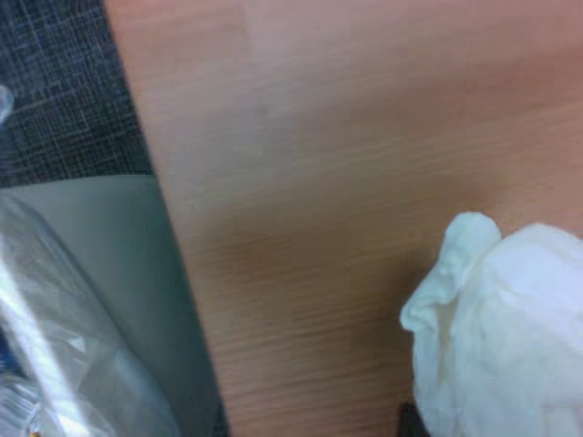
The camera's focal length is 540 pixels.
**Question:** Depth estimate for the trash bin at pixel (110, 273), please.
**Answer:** 37.0 centimeters

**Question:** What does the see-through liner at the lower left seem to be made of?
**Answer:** Clear thin plastic

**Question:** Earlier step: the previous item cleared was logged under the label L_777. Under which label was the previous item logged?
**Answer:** The previous item was logged under the label L_777.

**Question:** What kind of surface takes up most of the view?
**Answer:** A smooth brown tabletop with a wood-grain look takes up most of the view.

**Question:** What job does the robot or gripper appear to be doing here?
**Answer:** It seems to be clearing rubbish off a table and into a lined bin.

